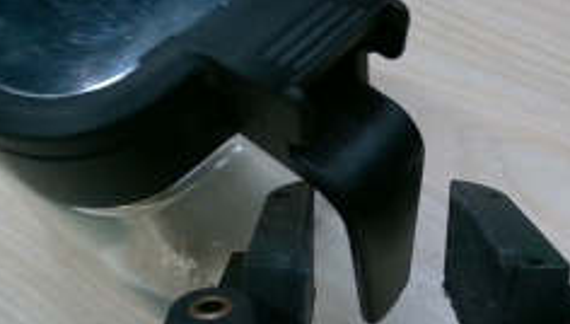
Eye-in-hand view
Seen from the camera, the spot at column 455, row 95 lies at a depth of 18 cm.
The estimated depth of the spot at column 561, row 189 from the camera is 16 cm.
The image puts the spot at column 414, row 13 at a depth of 20 cm.
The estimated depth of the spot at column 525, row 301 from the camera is 7 cm.
